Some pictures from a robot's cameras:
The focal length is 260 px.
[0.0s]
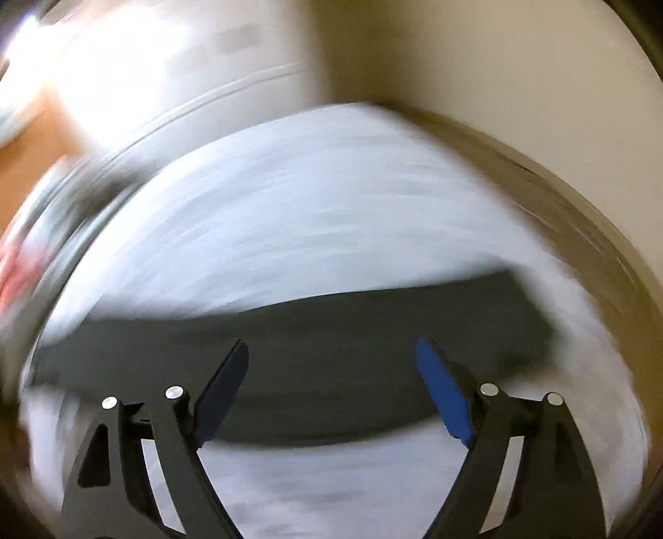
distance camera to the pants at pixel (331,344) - 20.2 centimetres
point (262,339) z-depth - 21.9 centimetres
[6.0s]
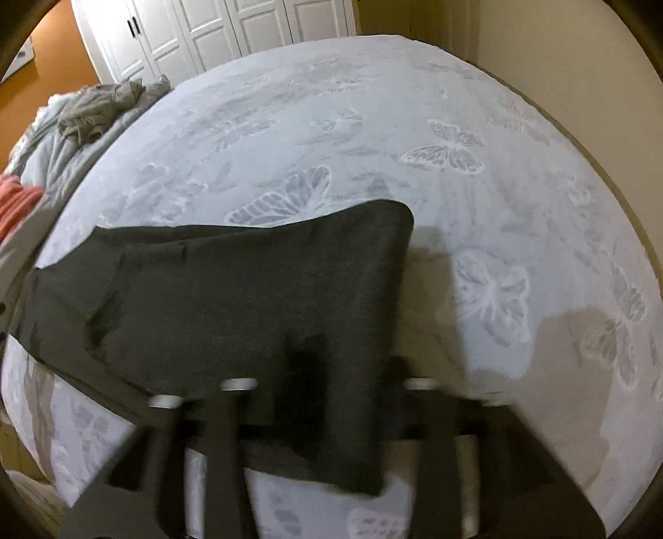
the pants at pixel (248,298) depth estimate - 15.0 centimetres
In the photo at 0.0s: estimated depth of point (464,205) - 29.4 centimetres
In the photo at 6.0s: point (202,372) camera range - 13.3 centimetres
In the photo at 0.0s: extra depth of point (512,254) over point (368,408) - 6.2 centimetres
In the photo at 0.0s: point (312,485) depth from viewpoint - 12.5 centimetres
